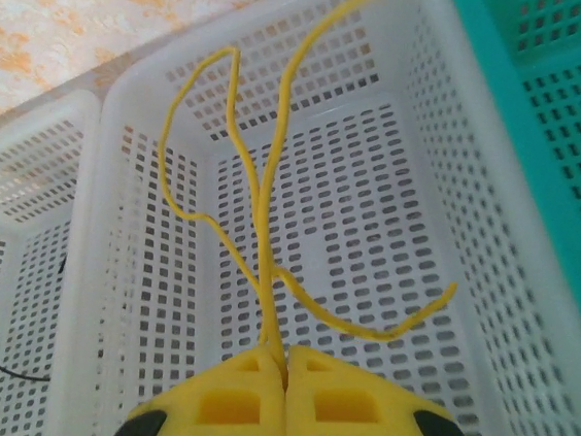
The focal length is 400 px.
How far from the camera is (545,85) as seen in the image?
28.8 centimetres

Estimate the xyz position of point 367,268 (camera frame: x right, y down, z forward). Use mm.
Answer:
(55, 36, 289)

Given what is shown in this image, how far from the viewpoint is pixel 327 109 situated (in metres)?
0.357

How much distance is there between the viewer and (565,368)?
14.9 cm

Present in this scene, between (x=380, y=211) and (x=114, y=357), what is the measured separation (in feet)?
0.679

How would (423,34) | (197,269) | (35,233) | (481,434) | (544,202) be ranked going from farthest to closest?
(35,233) → (197,269) → (423,34) → (481,434) → (544,202)

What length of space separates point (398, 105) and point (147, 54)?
0.215 meters

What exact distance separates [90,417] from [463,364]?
0.221 m

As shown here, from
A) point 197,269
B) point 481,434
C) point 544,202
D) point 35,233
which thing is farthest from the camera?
point 35,233

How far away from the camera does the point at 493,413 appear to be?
0.225 m

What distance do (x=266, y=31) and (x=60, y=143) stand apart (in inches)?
8.95

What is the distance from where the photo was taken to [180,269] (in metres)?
0.322

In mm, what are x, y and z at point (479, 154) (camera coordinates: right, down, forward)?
(95, -32, 202)

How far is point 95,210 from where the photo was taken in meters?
0.280

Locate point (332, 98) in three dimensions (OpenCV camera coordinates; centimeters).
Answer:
(3.6, -10.4, 35.0)

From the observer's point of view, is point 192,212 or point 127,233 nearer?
point 127,233

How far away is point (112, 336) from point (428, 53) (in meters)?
0.269

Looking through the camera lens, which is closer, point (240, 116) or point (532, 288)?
point (532, 288)

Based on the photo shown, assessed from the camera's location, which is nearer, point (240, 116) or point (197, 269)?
point (197, 269)

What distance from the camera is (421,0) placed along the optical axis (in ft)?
0.798

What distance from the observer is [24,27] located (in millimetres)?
310

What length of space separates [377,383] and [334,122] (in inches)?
11.90

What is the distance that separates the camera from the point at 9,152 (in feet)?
1.268
